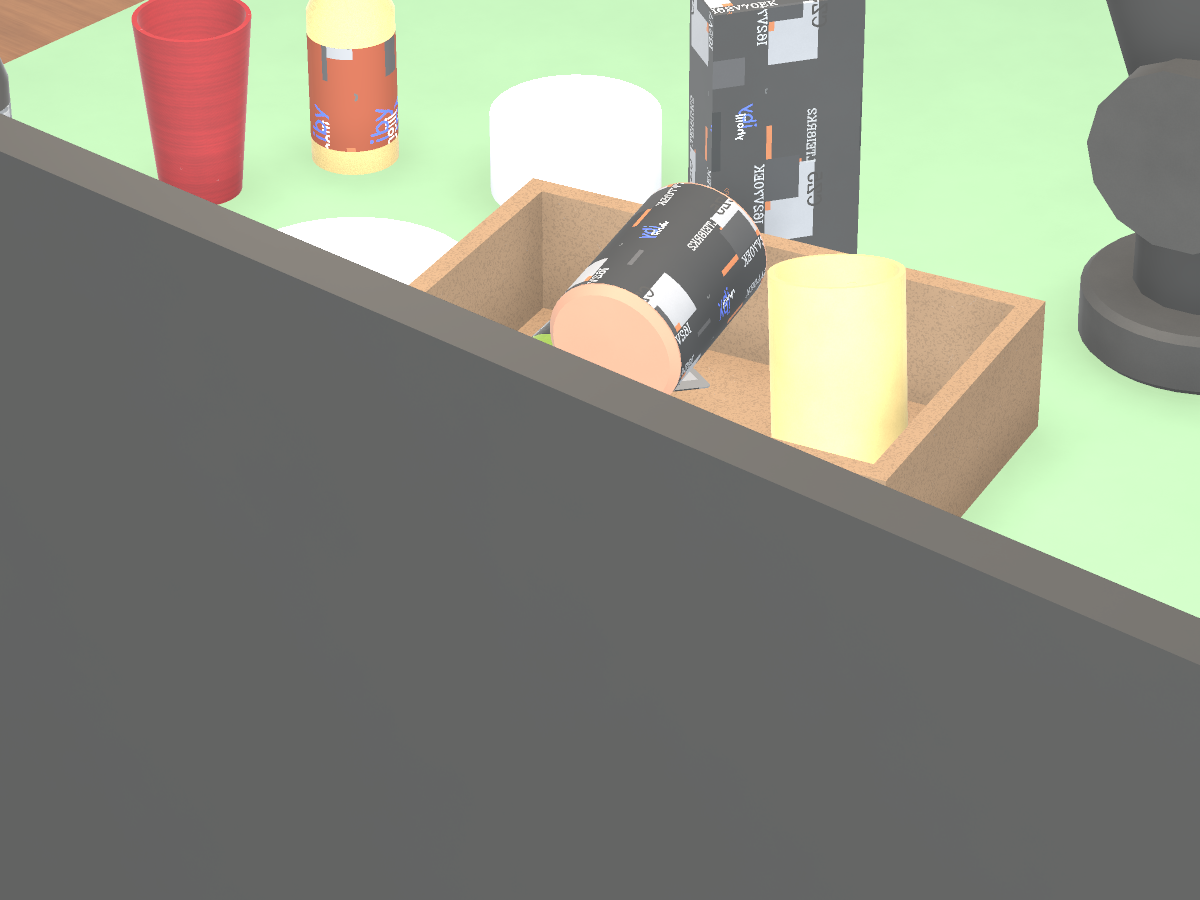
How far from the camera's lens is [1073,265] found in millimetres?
2336

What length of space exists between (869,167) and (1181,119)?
327 mm

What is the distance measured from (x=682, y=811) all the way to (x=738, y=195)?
36.66 inches

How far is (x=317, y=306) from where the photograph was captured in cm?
135.3

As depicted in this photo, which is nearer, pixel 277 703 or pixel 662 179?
pixel 277 703

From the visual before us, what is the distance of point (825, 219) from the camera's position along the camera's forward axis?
2.25m

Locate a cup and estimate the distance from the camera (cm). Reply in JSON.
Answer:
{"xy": [196, 91], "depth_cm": 235.2}

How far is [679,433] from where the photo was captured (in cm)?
126.9

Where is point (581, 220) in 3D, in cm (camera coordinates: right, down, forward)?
(-1.0, -12.4, 224.8)

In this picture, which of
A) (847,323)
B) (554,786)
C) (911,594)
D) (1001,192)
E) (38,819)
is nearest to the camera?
(911,594)

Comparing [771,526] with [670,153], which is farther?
[670,153]

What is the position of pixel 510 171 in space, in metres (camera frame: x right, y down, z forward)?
(-0.051, -0.159, 2.377)

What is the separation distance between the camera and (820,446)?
207.5cm

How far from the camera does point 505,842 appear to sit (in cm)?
140.1

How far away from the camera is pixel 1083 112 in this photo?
2.50m

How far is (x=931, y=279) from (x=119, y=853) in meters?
0.74

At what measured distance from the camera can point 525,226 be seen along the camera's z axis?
224.4 centimetres

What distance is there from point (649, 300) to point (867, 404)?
0.395 ft
